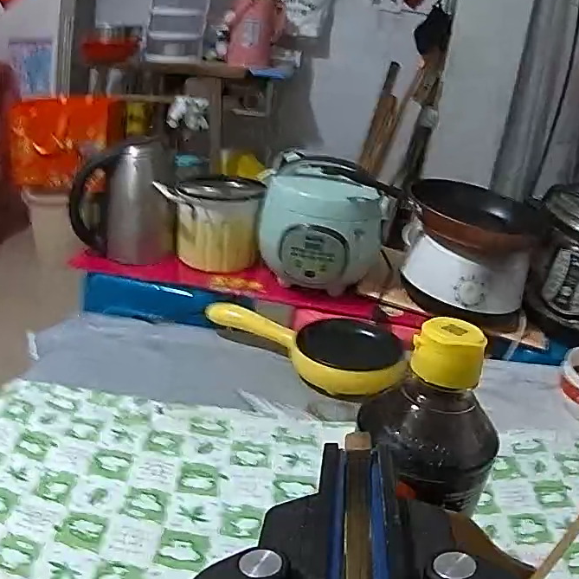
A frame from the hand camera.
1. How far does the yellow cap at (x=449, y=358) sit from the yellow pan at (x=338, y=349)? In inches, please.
About 17.9in
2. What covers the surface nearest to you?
A green and white checked tablecloth.
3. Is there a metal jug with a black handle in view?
Yes, at the left.
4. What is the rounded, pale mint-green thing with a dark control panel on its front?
It looks like a small rice cooker.
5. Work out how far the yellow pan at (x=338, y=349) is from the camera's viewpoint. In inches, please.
About 27.0in
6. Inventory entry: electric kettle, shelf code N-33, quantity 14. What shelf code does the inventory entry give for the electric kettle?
N-33
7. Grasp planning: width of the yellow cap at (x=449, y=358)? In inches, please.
About 1.3in
